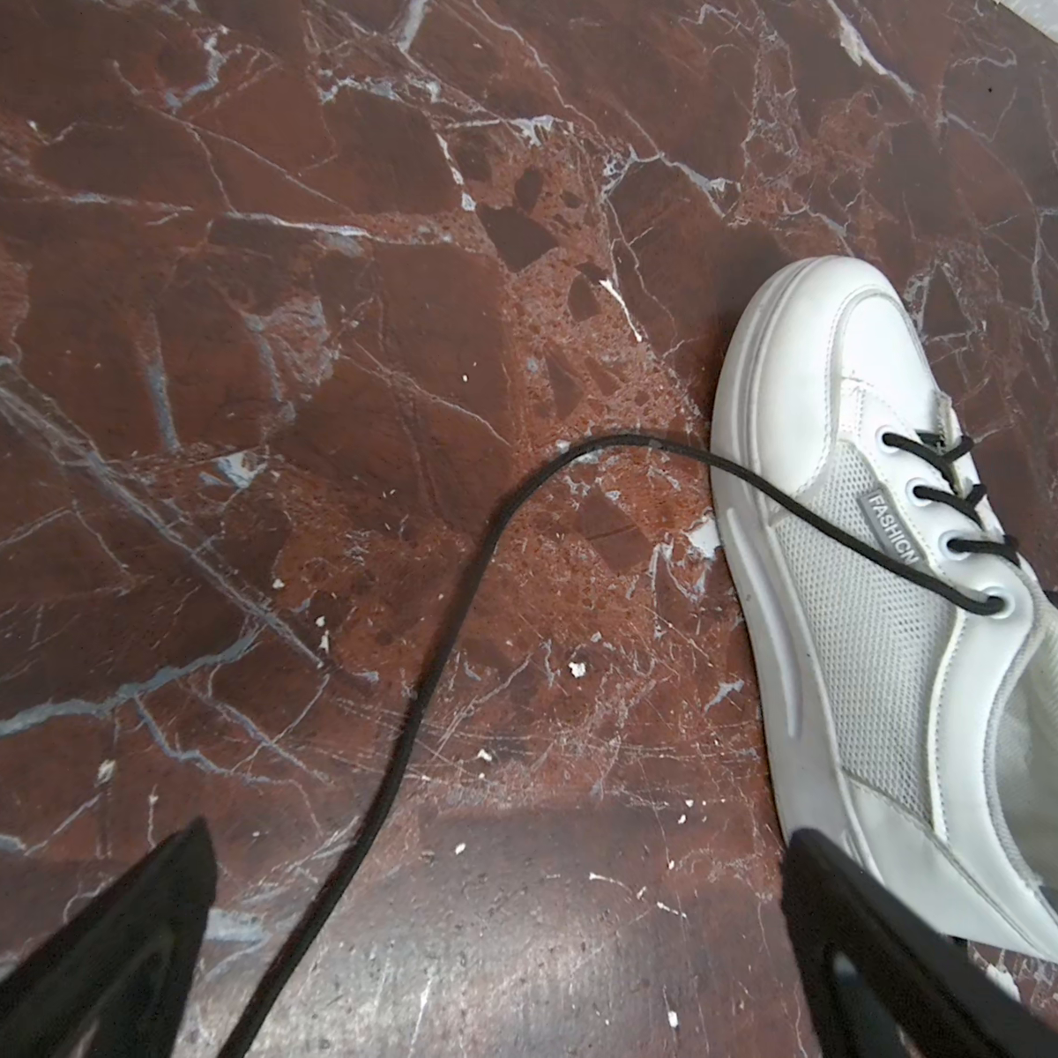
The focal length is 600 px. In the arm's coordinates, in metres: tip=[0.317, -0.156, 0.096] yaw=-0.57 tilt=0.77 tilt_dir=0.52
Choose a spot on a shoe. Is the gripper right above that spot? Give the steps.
Shoe: at (923, 725)
Spot straight below the gripper: (364, 773)
Gap right in the picture ≈ 0.162 m
Gap up in the picture ≈ 0.010 m
Picture right, in the arm's axes = (cos(yaw), sin(yaw)) = (cos(-0.57), sin(-0.57)) = (0.842, -0.540)
Picture up, in the arm's axes = (-sin(yaw), cos(yaw)) = (0.540, 0.842)
Move = gap right * picture right + gap up * picture up = 0.162 * (0.842, -0.540) + 0.010 * (0.540, 0.842) = (0.142, -0.079) m
Target = tip + move = (0.317, -0.156) + (0.142, -0.079) = (0.459, -0.235) m
Length of the move = sqrt(0.142^2 + (-0.079)^2) = 0.162 m
Lined up (within 0.02 m)? 0.162 >= 0.02, so no
